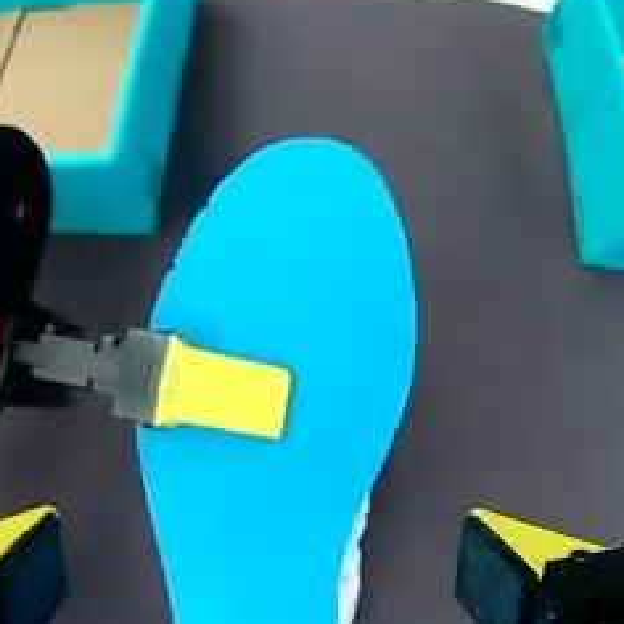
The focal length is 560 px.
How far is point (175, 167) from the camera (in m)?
0.512
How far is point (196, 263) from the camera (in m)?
0.187
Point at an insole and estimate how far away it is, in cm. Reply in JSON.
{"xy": [292, 273], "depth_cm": 18.5}
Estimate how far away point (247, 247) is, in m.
0.188
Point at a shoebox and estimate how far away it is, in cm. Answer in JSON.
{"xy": [46, 30], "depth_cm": 55.1}
